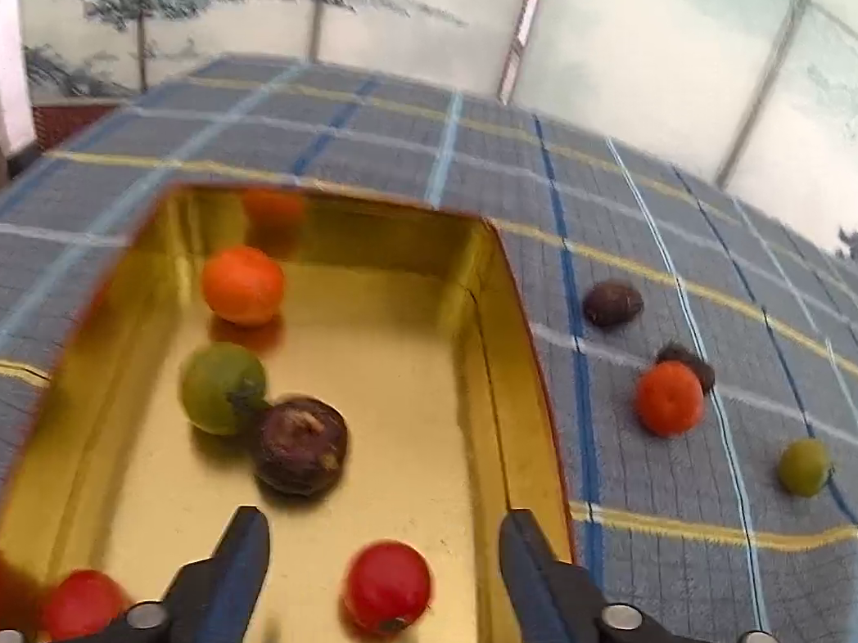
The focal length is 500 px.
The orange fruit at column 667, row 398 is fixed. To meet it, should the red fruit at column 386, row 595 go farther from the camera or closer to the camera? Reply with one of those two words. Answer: Farther
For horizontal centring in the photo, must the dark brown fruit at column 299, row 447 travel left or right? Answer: Right
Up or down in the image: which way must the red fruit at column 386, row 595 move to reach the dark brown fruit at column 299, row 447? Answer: Up
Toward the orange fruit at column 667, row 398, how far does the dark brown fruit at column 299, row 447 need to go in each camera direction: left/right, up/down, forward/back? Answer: Right 175mm / up 16mm / forward 47mm
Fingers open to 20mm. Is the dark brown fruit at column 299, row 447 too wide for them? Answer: Yes
